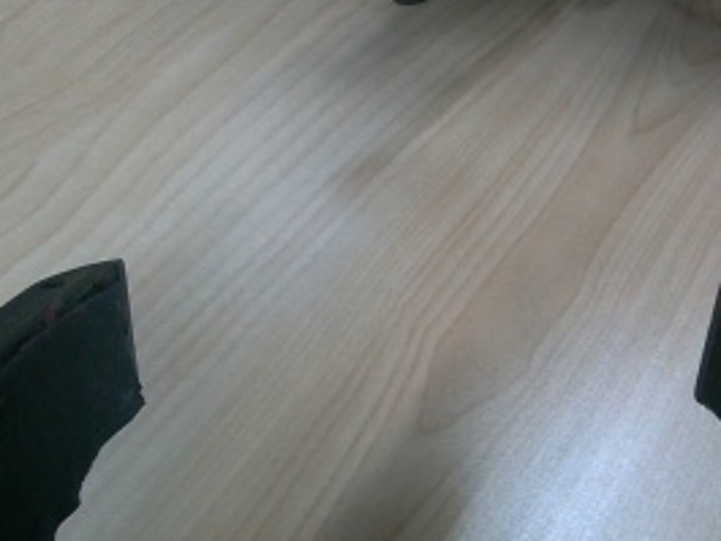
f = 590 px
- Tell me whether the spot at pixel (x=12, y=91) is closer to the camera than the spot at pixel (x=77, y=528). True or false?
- false
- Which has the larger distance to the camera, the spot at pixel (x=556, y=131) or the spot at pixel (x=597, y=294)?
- the spot at pixel (x=556, y=131)
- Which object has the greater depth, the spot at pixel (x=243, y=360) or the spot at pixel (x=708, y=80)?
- the spot at pixel (x=708, y=80)
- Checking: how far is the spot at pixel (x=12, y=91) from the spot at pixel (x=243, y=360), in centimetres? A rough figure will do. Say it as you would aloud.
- eleven centimetres
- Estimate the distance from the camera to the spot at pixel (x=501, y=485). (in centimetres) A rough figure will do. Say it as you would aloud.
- fourteen centimetres
